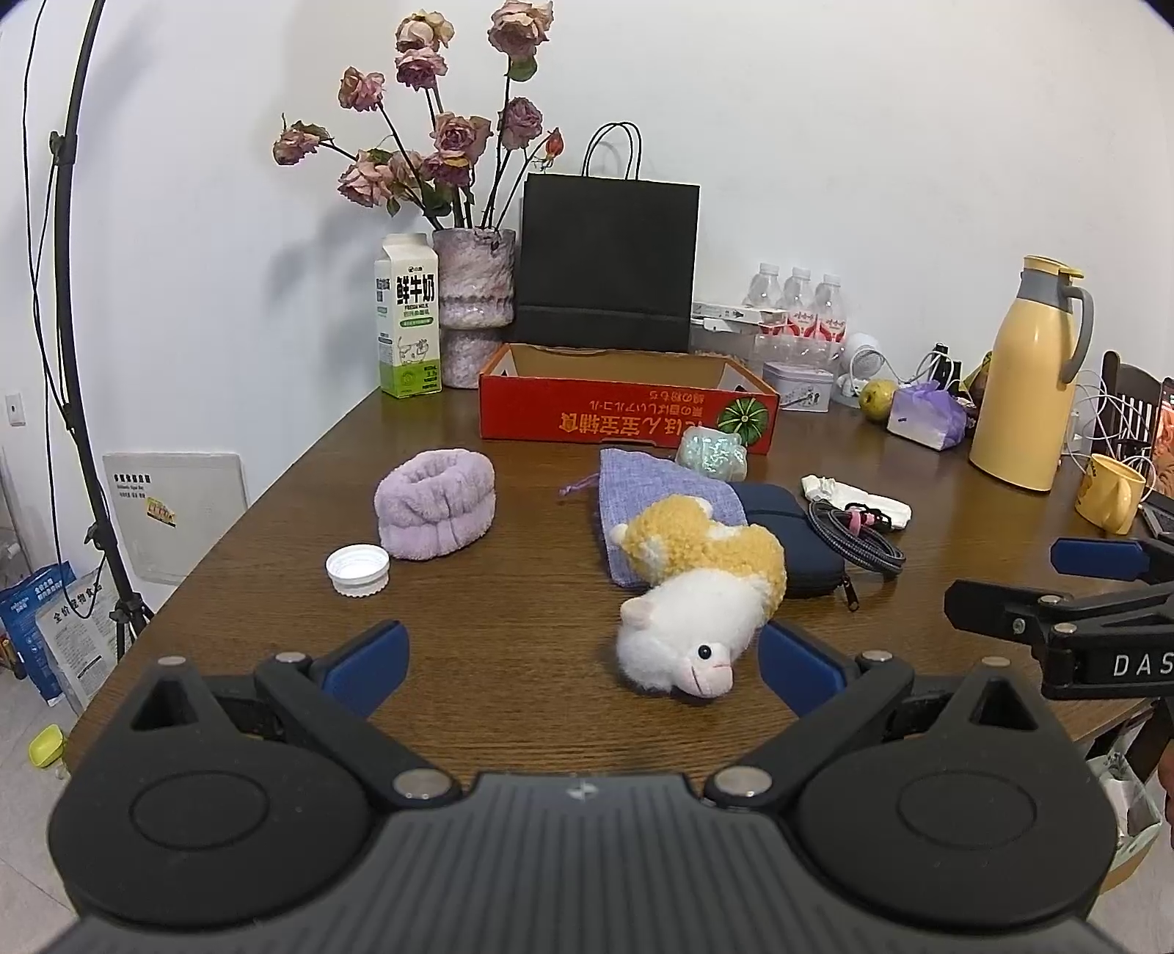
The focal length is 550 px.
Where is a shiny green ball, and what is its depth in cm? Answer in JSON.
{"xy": [712, 456], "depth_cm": 45.1}
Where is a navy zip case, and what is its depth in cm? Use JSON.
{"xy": [799, 543], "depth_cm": 35.6}
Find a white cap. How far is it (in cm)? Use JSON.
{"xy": [358, 569], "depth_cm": 31.6}
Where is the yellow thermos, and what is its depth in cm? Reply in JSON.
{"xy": [1028, 374], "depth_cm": 52.2}
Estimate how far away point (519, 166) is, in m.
0.767
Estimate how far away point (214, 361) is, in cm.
84.8
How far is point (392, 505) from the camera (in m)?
0.340
